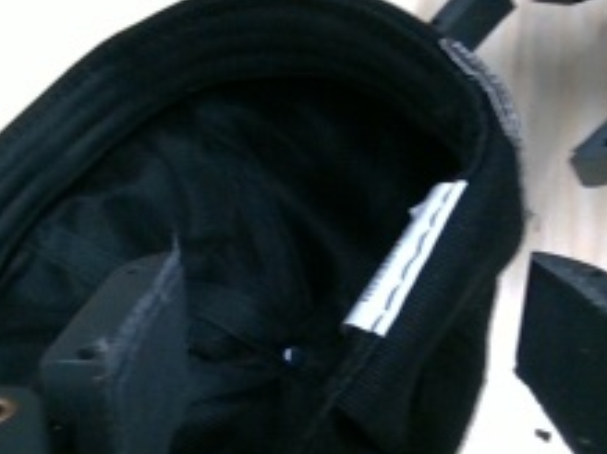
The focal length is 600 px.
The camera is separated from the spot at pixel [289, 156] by 22.8 cm.
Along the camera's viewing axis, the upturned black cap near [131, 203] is 23.5 cm out.
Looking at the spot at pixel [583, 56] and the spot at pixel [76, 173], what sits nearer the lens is the spot at pixel [76, 173].
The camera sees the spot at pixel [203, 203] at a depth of 23.3 cm.
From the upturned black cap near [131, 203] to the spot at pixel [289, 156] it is 6.5 cm.
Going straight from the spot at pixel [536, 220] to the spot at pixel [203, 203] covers 13.4 cm.
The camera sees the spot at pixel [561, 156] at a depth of 26.2 cm.
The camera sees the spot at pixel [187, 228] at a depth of 23.2 cm.
